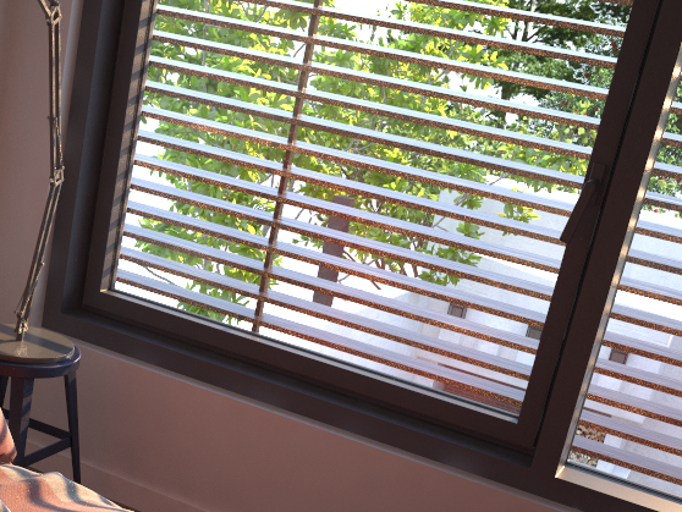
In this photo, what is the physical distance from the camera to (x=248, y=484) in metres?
2.87

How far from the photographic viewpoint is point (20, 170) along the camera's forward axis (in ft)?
10.0

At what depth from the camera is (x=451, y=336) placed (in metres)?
2.81

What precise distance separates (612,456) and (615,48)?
3.17 ft

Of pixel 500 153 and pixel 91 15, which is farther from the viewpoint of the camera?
pixel 91 15

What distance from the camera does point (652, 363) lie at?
2.63 m

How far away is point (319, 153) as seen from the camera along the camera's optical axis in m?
2.90

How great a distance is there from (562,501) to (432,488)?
1.03 ft

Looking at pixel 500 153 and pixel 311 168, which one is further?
pixel 311 168

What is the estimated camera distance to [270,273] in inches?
118

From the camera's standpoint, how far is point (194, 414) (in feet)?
9.57

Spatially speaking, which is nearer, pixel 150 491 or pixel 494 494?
pixel 494 494

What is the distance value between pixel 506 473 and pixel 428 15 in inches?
44.9

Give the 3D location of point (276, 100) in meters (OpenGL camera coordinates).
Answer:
(-0.17, 0.41, -2.94)

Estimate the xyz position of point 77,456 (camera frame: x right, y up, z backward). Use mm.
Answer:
(-707, -535, -2829)

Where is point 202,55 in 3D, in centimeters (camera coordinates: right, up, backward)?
(-38, 54, -301)

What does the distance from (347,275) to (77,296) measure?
85cm

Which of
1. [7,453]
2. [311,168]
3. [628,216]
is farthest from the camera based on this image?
[311,168]

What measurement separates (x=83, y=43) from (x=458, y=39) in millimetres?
1023

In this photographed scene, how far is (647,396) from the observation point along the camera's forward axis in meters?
2.64

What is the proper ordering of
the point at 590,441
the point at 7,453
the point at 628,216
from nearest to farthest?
the point at 7,453 → the point at 628,216 → the point at 590,441

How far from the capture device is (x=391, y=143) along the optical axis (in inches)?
111

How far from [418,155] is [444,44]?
27 cm
